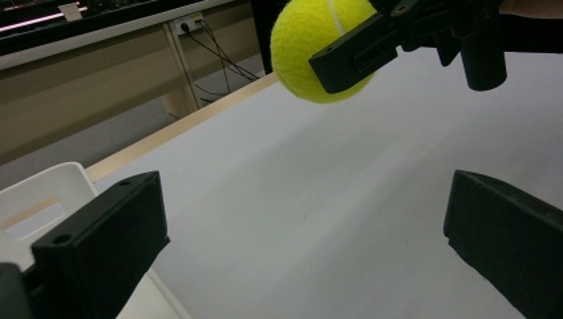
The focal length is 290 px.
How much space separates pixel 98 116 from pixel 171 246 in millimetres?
1502

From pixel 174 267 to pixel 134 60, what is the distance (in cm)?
154.0

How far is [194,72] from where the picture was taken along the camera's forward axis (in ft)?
5.764

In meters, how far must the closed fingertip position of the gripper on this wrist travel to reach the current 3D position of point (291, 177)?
0.217

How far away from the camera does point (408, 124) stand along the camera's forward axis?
376 mm

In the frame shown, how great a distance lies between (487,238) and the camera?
0.258 feet

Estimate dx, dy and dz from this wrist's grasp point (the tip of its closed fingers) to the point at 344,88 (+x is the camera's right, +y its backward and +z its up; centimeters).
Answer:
(2.3, -3.8, 4.5)

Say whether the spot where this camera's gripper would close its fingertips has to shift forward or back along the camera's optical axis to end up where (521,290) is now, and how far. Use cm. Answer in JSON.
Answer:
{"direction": "back", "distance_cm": 4.3}

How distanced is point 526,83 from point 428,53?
192mm

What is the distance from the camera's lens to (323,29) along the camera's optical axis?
15.0cm

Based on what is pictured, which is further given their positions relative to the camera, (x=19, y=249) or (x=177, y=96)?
(x=177, y=96)

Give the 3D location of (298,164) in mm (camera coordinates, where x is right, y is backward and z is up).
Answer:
(20, -348, -5)

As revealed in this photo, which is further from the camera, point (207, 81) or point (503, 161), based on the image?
point (207, 81)

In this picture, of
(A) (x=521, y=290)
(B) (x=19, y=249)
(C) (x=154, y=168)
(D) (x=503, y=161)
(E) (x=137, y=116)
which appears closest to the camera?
(A) (x=521, y=290)

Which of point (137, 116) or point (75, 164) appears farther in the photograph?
point (137, 116)

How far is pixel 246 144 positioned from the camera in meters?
0.405

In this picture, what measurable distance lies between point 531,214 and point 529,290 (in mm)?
19

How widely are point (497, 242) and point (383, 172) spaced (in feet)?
0.788

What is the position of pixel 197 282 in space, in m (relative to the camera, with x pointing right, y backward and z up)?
(-0.071, -0.241, -0.103)

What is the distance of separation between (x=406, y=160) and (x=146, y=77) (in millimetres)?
1588

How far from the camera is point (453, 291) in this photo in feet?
0.656

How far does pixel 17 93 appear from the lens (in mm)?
1249

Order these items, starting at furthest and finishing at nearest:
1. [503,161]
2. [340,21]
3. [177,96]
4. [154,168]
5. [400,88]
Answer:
[177,96]
[400,88]
[154,168]
[503,161]
[340,21]

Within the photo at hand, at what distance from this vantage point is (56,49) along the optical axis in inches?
48.83

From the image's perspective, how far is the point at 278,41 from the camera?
164 millimetres

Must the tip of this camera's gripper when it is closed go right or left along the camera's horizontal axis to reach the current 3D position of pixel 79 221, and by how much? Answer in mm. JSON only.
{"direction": "left", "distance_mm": 52}

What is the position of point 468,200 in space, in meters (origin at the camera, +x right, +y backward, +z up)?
(0.055, -0.085, -0.012)
